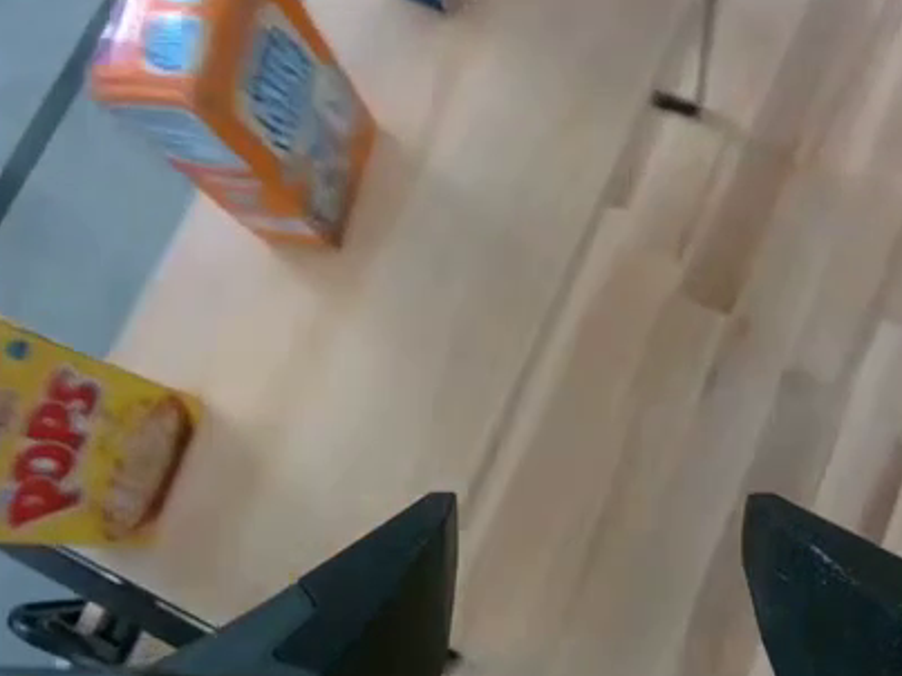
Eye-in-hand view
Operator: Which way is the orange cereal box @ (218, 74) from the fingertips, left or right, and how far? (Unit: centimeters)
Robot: 12.2 cm left
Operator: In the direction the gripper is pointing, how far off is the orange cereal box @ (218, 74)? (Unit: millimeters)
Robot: 173 mm
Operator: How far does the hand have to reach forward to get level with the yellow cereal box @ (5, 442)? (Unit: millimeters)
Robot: 127 mm
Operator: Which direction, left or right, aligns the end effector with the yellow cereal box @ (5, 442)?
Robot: left
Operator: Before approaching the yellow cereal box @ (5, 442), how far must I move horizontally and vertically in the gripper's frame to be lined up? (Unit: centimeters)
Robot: 19.3 cm left; 4.0 cm down
